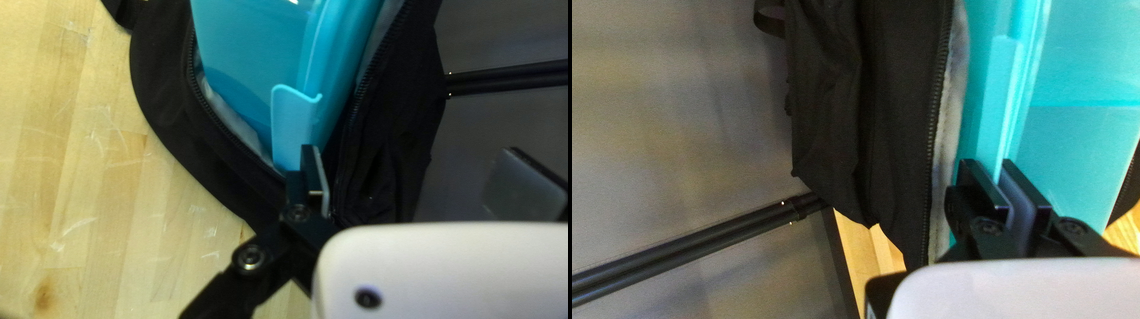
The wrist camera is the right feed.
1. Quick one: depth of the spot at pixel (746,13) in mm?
Approximately 725 millimeters.
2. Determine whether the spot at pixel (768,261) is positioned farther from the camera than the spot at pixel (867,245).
Yep
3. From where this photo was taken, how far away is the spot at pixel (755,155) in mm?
The spot at pixel (755,155) sits about 719 millimeters away.
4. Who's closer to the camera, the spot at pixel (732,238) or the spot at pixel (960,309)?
It's the spot at pixel (960,309).
